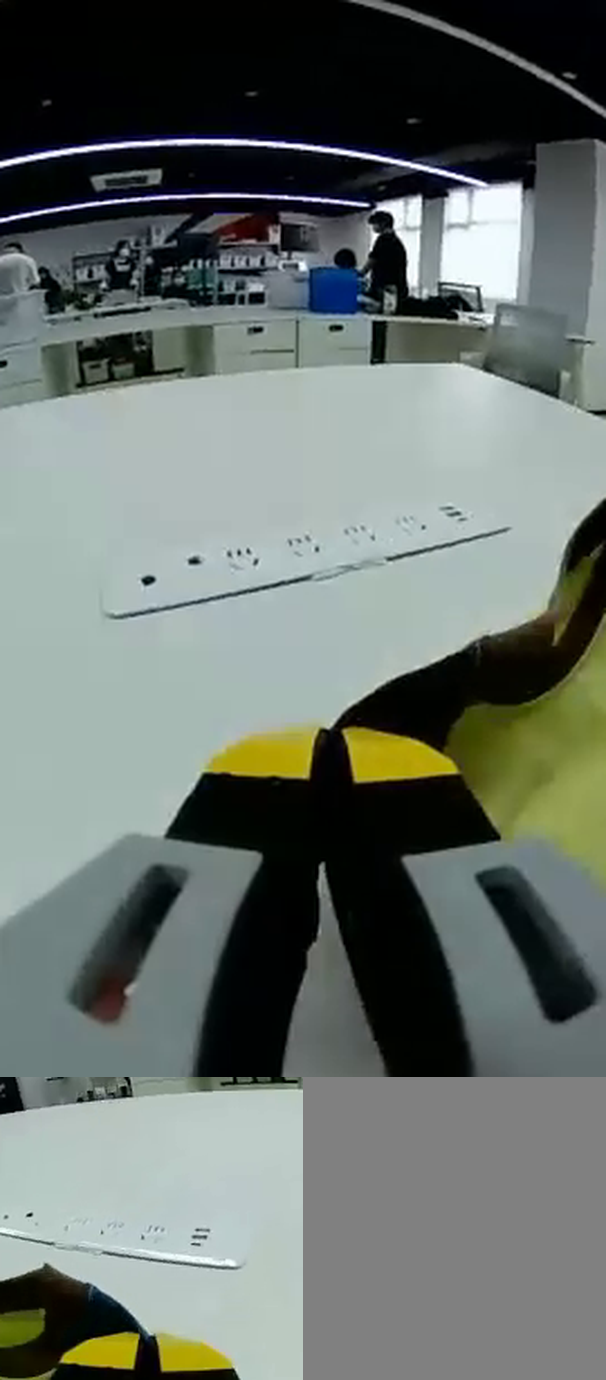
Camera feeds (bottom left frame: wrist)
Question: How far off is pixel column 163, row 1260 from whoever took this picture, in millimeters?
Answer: 265 millimeters

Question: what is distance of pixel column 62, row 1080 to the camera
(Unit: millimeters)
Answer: 2598 millimeters

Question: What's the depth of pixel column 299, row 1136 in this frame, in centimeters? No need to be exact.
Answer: 43 centimeters

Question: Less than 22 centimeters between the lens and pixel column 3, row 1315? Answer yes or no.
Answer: Yes

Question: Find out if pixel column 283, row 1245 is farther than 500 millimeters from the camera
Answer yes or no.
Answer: No

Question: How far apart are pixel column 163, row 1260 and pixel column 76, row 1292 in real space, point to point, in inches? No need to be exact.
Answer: 6 inches

